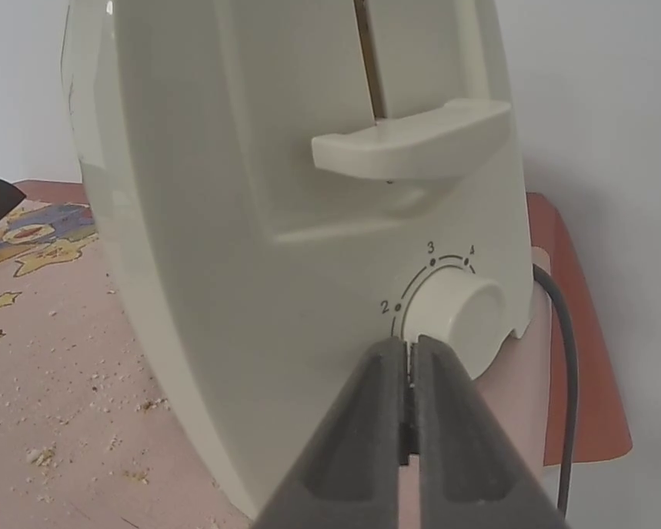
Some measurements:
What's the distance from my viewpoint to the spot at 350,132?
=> 8.9 cm
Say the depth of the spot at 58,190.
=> 67.6 cm
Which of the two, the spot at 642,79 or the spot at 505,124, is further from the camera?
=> the spot at 642,79
